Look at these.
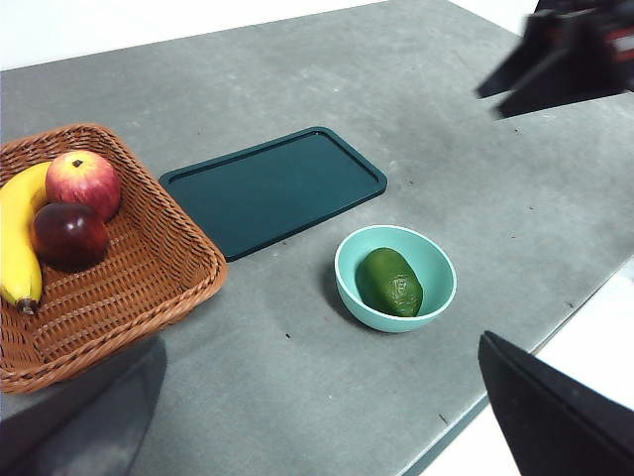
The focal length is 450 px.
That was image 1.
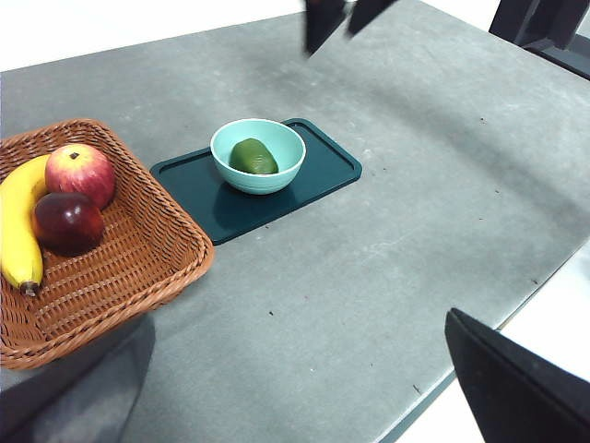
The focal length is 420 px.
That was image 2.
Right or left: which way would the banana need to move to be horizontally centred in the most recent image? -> right
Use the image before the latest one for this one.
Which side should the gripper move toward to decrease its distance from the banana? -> left
